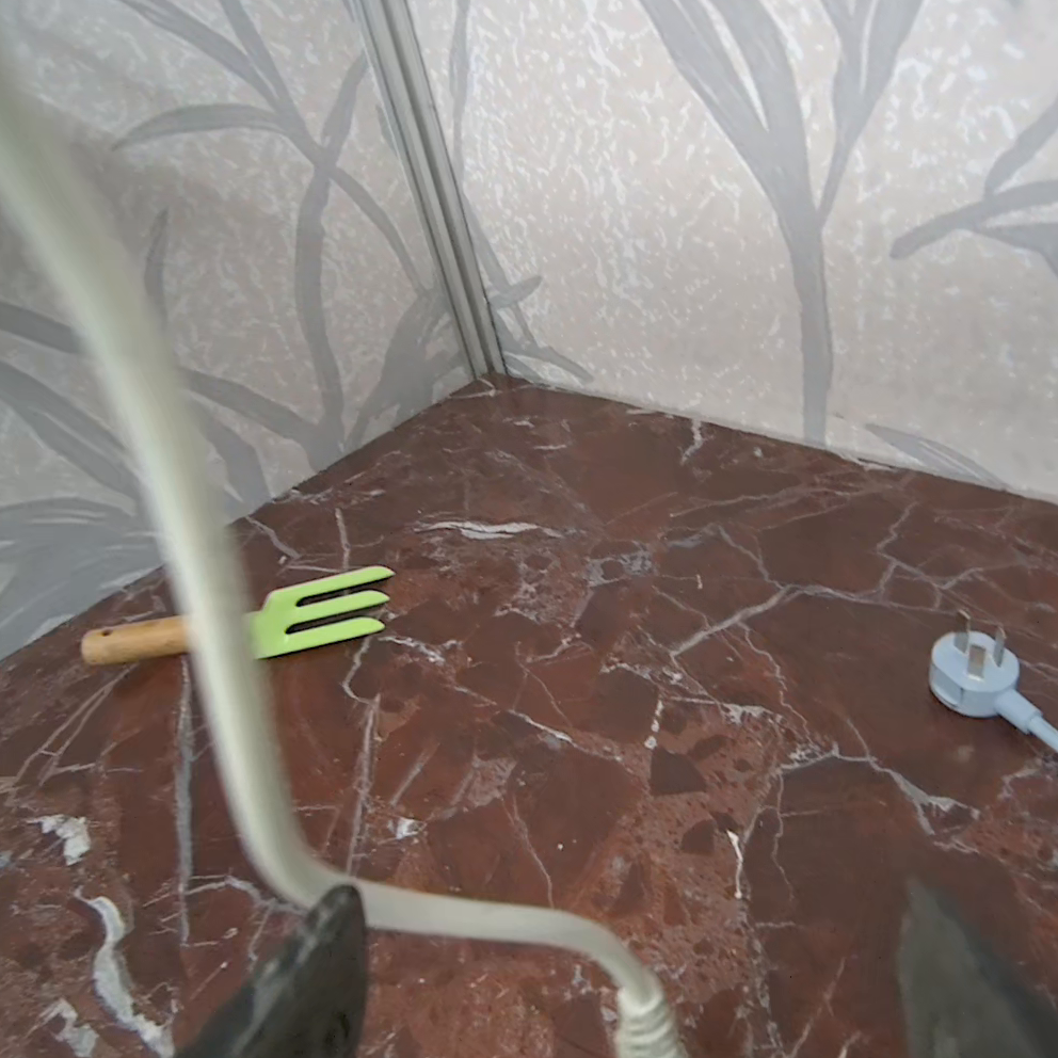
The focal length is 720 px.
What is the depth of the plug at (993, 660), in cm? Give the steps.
Real span ~ 3.9 cm
Edge pixels: (975, 717), (1004, 630)
Apparent span = sqrt((1004 - 975)**2 + (717 - 630)**2) = 92 px
Depth = focal length * real span / apparent span = 720 * 3.9 / 92 = 30.5 cm
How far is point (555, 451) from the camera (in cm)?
60.2
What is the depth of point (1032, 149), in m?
0.389
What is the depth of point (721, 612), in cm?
41.2
